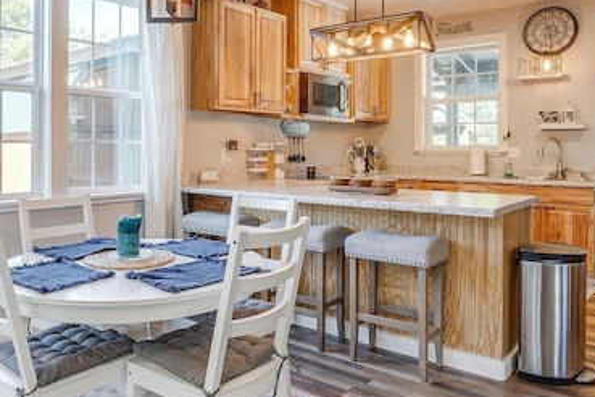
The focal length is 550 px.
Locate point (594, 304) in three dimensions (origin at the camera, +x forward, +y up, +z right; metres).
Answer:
(4.56, -0.83, 2.34)

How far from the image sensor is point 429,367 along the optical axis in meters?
3.18

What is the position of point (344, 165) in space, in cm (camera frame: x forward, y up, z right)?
(644, 40, 53)

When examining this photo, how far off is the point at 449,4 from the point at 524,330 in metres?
3.75

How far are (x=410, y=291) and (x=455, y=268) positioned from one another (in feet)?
1.03

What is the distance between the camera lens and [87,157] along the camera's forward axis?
3789mm

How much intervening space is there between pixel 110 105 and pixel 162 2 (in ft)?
4.87

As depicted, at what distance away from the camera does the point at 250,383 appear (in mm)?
1876

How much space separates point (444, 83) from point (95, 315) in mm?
5506

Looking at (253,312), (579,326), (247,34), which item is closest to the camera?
(253,312)

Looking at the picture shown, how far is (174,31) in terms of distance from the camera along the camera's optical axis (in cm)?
395

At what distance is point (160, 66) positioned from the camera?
12.8 feet

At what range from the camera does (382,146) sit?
679 cm

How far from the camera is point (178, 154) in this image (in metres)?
4.08

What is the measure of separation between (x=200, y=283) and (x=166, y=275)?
0.18 meters

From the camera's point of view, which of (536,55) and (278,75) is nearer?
(278,75)

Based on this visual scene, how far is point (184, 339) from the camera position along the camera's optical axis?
203 cm

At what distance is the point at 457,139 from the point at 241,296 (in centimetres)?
511

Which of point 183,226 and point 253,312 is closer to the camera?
point 253,312

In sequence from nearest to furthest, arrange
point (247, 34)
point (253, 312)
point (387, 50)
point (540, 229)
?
point (253, 312)
point (387, 50)
point (247, 34)
point (540, 229)

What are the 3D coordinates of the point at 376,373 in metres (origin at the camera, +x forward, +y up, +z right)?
(3.07, -0.95, 0.42)

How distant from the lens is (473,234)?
311 centimetres

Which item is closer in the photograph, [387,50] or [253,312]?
[253,312]
